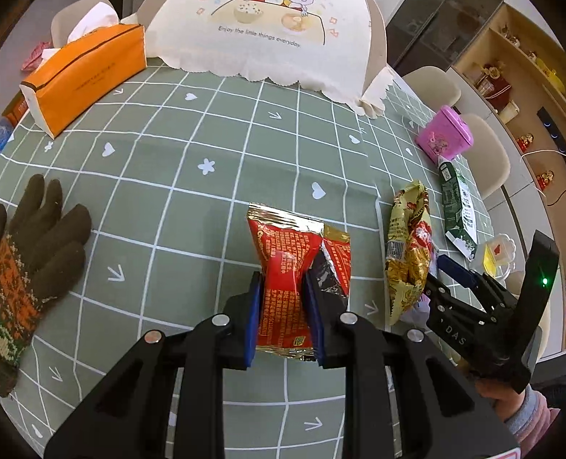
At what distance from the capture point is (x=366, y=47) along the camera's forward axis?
9.26 inches

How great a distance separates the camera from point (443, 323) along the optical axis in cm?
12.8

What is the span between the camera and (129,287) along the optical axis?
11.6cm

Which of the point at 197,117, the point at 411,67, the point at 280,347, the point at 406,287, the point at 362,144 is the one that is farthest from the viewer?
the point at 411,67

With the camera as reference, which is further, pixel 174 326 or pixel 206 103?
pixel 206 103

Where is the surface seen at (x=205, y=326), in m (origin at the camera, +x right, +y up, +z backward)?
(-0.028, -0.035, -0.071)

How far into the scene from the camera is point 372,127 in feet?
0.920

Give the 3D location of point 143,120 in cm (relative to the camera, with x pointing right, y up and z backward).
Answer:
(-13.6, 10.6, -16.6)

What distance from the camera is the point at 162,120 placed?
172 millimetres

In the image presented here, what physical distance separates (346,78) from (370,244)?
25.3 cm

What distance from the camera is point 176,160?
0.532 feet

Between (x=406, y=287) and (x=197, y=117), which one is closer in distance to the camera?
(x=406, y=287)

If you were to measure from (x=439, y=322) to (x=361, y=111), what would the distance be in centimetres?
29.7

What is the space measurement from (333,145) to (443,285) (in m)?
0.183

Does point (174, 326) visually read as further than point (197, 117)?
No

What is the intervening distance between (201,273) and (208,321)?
0.068 m

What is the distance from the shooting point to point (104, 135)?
0.477 feet

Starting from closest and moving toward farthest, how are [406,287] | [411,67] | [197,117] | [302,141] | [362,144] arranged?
1. [406,287]
2. [197,117]
3. [302,141]
4. [362,144]
5. [411,67]

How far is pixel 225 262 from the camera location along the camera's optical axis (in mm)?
146

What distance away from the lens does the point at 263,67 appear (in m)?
0.237

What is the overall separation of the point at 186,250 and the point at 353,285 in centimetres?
13.0

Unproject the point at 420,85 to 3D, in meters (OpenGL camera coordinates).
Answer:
(0.806, 0.829, -0.898)

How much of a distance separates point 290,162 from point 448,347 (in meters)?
0.277
